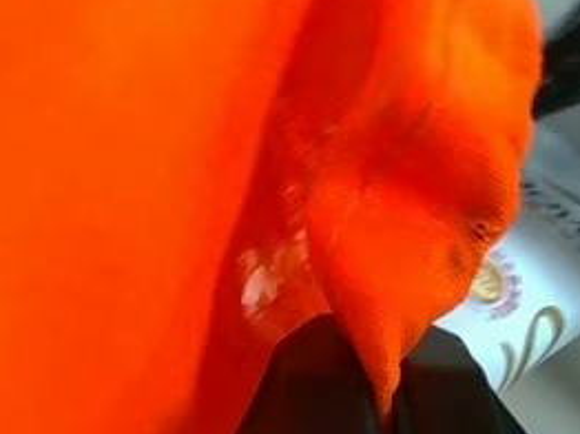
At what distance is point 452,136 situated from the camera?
0.077 meters

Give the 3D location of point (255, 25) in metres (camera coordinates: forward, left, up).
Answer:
(0.103, 0.004, 0.022)

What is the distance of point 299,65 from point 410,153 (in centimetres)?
2.6

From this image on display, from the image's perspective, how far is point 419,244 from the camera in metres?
0.078

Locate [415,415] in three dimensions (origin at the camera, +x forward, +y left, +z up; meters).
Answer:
(0.069, -0.010, -0.016)

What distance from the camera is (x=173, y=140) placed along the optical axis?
106mm

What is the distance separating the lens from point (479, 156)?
7.8 centimetres

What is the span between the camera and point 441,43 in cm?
8.0

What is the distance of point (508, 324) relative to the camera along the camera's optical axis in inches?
5.81

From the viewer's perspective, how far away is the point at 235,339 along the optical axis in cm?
10.1

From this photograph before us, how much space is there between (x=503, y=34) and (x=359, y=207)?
21mm

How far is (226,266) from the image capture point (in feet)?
0.339

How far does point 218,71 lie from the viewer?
10.5cm

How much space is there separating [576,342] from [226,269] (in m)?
0.087

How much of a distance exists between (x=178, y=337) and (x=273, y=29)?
38 millimetres

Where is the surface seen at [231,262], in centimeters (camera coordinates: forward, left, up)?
(10.3, 0.7, -0.5)
